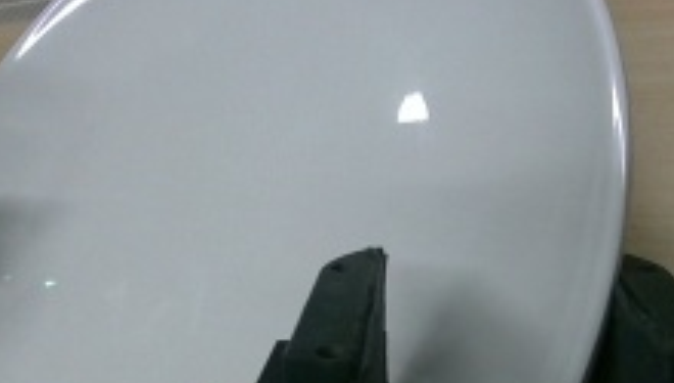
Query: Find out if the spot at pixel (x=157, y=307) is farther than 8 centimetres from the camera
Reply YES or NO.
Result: YES
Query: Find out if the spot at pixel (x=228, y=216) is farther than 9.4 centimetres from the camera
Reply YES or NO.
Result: YES
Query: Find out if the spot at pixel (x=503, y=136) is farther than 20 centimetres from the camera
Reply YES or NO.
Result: NO
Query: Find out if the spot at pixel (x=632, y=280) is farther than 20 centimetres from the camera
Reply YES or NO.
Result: NO
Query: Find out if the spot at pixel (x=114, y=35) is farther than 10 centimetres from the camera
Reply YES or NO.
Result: YES
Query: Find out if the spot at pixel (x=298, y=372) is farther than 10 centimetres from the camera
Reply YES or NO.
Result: NO
